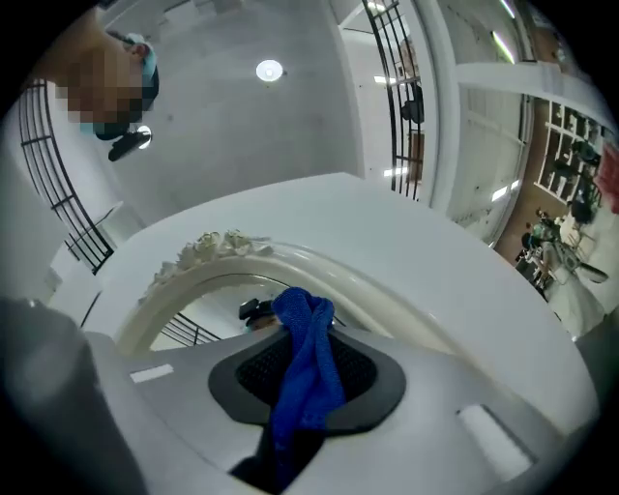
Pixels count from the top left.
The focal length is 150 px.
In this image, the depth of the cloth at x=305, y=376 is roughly 7.4 centimeters.
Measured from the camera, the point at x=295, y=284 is 17.6 centimeters away.
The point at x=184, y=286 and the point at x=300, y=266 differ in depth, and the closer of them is the point at x=300, y=266.
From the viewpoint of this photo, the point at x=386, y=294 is 12.0 centimeters away.
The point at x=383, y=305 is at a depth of 11.3 centimeters.
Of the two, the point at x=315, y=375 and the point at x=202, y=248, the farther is the point at x=202, y=248.
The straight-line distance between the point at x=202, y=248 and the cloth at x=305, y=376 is 26.3 centimeters.
